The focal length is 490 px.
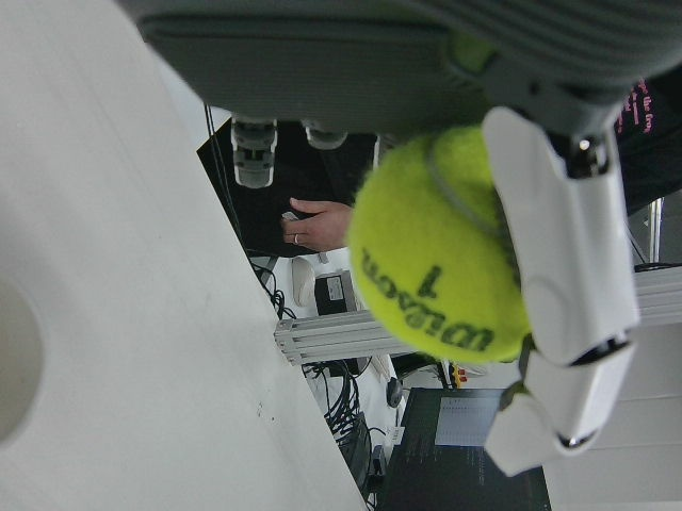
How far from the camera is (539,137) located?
0.253ft

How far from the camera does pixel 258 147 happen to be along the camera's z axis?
0.178m

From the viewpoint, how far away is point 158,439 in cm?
45.0

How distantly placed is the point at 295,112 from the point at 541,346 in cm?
6.5

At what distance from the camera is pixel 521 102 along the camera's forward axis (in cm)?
7.7

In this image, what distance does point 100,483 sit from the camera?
0.382m

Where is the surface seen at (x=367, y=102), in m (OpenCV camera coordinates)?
(0.005, -0.029, 0.093)

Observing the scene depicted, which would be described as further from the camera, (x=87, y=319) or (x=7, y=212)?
(x=87, y=319)

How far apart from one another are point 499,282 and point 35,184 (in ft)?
1.246

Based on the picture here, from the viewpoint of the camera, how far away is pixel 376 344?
677 millimetres

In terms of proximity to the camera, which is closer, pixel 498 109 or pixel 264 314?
pixel 498 109

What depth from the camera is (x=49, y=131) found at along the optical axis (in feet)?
1.279

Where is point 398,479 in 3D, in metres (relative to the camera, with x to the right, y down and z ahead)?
(0.119, 0.489, 1.063)

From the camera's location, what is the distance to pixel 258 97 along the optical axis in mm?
91

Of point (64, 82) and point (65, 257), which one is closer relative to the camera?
point (65, 257)

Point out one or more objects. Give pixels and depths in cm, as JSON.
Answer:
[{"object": "ball", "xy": [437, 250], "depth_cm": 10.6}]

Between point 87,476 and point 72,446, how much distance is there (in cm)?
2.8

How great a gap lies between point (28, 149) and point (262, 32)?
0.369 meters
